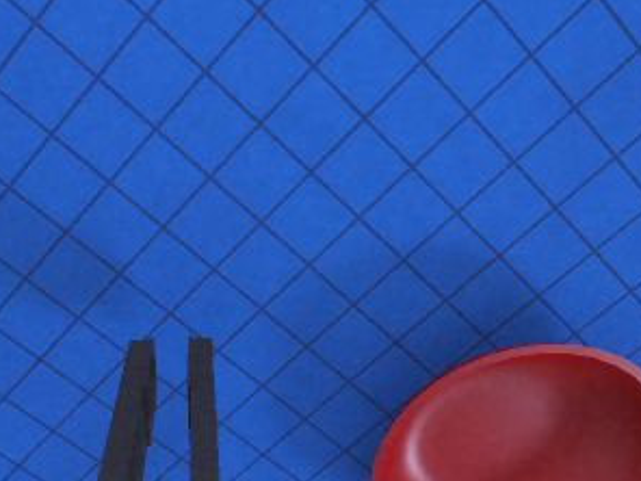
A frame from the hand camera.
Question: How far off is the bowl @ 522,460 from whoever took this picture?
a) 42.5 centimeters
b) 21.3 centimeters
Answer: b)

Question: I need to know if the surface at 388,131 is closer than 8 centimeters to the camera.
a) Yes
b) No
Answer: b)

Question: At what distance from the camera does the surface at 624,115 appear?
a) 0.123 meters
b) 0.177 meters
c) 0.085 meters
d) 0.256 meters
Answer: b)

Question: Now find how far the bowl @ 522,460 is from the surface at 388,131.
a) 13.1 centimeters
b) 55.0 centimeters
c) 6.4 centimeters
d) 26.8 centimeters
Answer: a)

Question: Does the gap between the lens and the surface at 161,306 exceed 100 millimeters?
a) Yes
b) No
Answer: a)

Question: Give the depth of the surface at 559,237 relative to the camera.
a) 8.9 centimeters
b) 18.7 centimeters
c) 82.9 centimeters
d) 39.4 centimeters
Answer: b)

